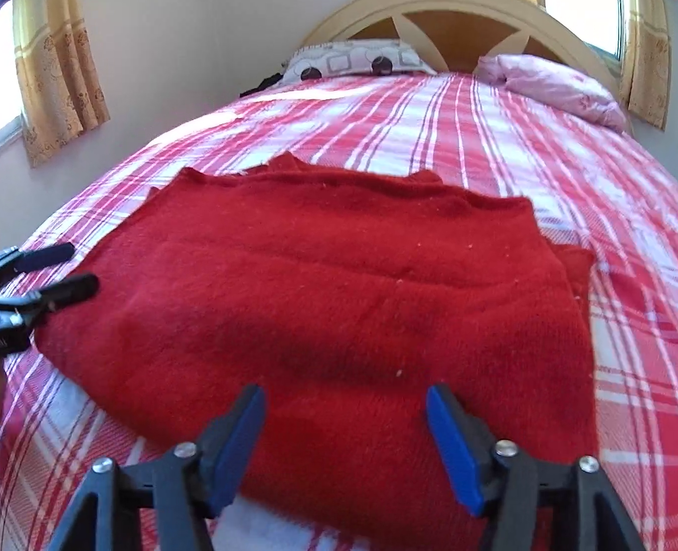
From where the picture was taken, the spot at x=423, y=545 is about 7.8 centimetres away.
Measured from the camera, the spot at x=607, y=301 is 15.9 centimetres away.
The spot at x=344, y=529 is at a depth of 8.9 centimetres.
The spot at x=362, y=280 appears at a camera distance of 16.5 centimetres.
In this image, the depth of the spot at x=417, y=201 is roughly 23.1 centimetres.
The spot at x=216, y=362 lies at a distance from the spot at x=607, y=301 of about 26.0 centimetres.
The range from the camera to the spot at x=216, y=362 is 13.5 centimetres.
